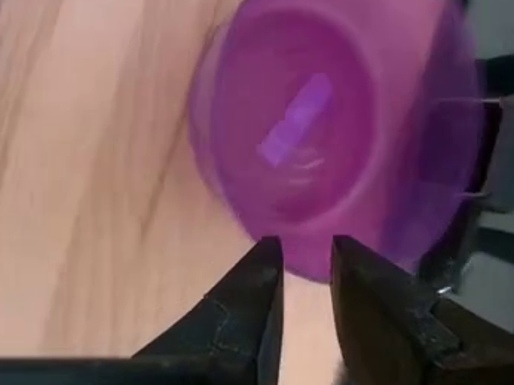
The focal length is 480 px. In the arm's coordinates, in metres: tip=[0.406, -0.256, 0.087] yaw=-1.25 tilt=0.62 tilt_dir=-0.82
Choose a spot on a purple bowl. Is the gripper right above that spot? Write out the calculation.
Purple bowl: at (329, 100)
Where the gripper would land: (172, 211)
Error right in the picture ≈ 0.070 m
Error up in the picture ≈ 0.042 m
Picture right, in the arm's axes = (cos(yaw), sin(yaw)) = (cos(-1.25), sin(-1.25)) = (0.315, -0.949)
Picture up, in the arm's axes = (-sin(yaw), cos(yaw)) = (0.949, 0.315)
Move = error right * picture right + error up * picture up = 0.070 * (0.315, -0.949) + 0.042 * (0.949, 0.315) = (0.062, -0.053) m
Target = tip + move = (0.406, -0.256) + (0.062, -0.053) = (0.468, -0.309) m
Length of the move = sqrt(0.062^2 + (-0.053)^2) = 0.082 m
Lined up (within 0.02 m)? 0.082 >= 0.02, so no
